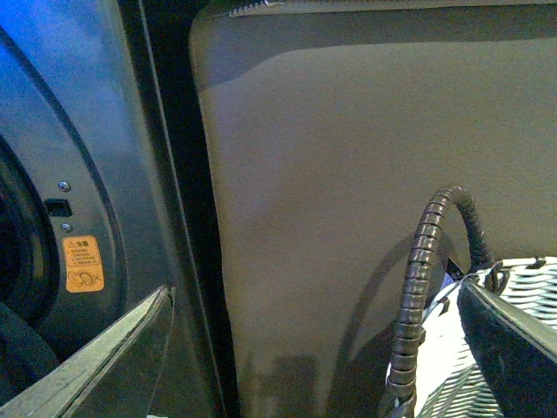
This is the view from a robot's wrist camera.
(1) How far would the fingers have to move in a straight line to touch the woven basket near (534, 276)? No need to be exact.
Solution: around 246 mm
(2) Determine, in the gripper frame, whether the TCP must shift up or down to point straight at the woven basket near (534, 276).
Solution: down
